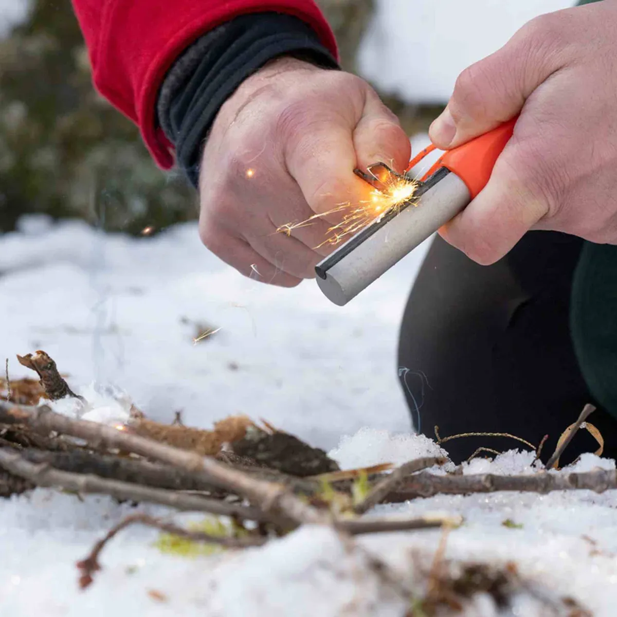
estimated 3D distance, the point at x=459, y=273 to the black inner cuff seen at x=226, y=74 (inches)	7
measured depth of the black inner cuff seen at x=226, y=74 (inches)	19
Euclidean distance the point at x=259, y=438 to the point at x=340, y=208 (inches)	5
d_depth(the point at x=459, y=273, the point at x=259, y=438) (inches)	10
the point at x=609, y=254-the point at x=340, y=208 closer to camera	point at x=340, y=208
